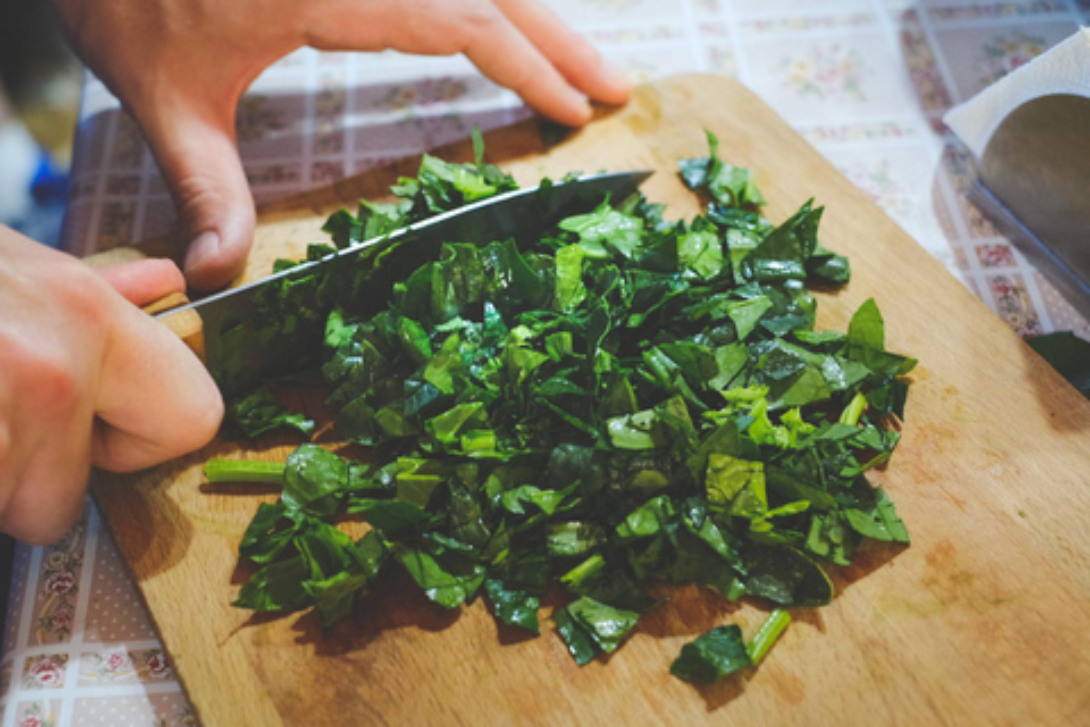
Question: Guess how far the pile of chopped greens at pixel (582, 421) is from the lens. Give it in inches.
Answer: Somewhere near 17.2 in.

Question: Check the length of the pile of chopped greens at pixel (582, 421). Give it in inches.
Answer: It measures roughly 9.1 in.

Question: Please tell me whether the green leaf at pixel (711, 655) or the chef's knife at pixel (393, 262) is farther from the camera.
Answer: Farther: the chef's knife

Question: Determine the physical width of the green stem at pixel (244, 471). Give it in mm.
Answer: My estimate is 7 mm.

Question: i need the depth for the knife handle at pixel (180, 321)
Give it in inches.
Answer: It's roughly 17.4 in from the lens.

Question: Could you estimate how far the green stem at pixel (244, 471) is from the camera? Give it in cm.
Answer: It's about 44.8 cm away.

